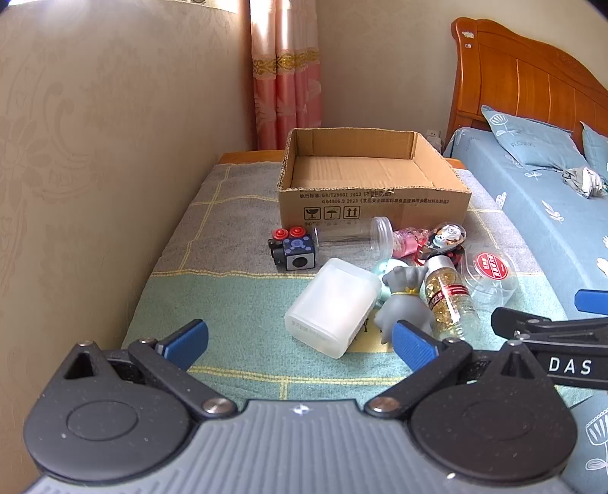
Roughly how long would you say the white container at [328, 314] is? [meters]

0.090 m

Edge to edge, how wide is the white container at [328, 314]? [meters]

0.063 m

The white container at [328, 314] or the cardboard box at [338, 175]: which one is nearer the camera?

the white container

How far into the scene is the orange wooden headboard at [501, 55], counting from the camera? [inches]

34.8 in

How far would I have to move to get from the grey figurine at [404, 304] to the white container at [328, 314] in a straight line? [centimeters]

7.2 cm

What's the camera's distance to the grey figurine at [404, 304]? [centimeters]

24.8 cm

